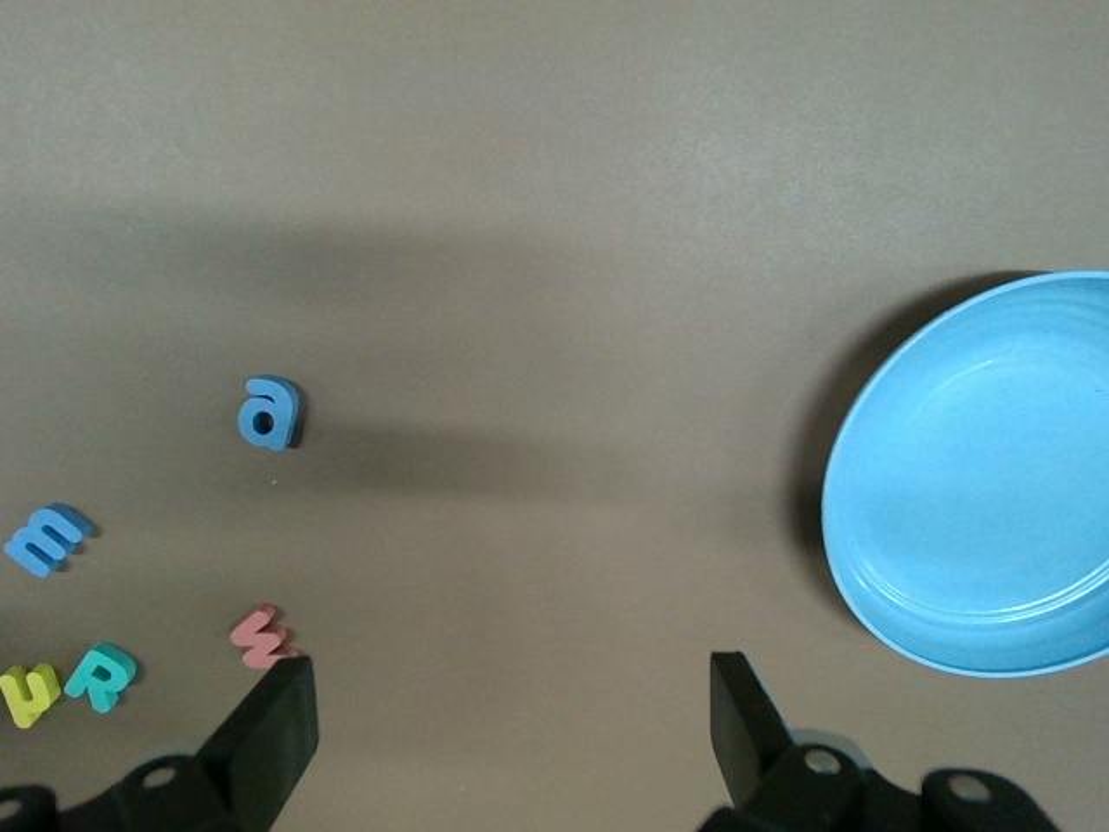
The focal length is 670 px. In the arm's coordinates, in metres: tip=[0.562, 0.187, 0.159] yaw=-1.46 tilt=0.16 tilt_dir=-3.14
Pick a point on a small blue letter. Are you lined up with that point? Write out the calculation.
Small blue letter: at (267, 416)
Going straight down, the gripper lands at: (537, 449)
Error right in the picture ≈ -0.128 m
Error up in the picture ≈ 0.018 m
Picture right, in the arm's axes = (cos(yaw), sin(yaw)) = (cos(-1.46), sin(-1.46)) = (0.111, -0.994)
Picture up, in the arm's axes = (-sin(yaw), cos(yaw)) = (0.994, 0.111)
Move = error right × picture right + error up × picture up = -0.128 × (0.111, -0.994) + 0.018 × (0.994, 0.111) = (0.004, 0.129) m
Target = tip + move = (0.562, 0.187) + (0.004, 0.129) = (0.566, 0.316) m
Length of the move = √(0.004² + 0.129²) = 0.129 m
Lined up (within 0.02 m)? 0.129 ≥ 0.02, so no
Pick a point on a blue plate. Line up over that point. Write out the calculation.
Blue plate: at (967, 475)
Going straight down, the gripper lands at: (537, 449)
Error right in the picture ≈ 0.208 m
Error up in the picture ≈ -0.015 m
Picture right, in the arm's axes = (cos(yaw), sin(yaw)) = (cos(-1.46), sin(-1.46)) = (0.111, -0.994)
Picture up, in the arm's axes = (-sin(yaw), cos(yaw)) = (0.994, 0.111)
Move = error right × picture right + error up × picture up = 0.208 × (0.111, -0.994) + (-0.015) × (0.994, 0.111) = (0.008, -0.208) m
Target = tip + move = (0.562, 0.187) + (0.008, -0.208) = (0.570, -0.021) m
Length of the move = √(0.008² + (-0.208)²) = 0.208 m
Lined up before moving (within 0.02 m)? 0.208 ≥ 0.02, so no
